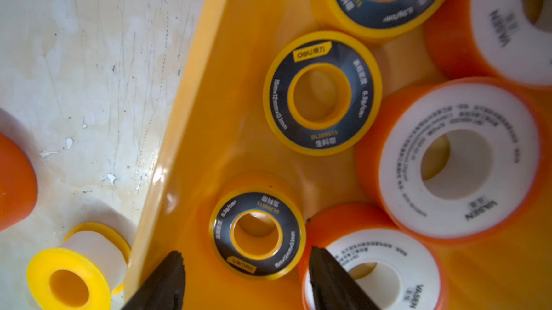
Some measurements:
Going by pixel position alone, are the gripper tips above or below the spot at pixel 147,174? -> below
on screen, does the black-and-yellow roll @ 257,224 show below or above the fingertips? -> above
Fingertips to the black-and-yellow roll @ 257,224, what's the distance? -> about 1.6 in
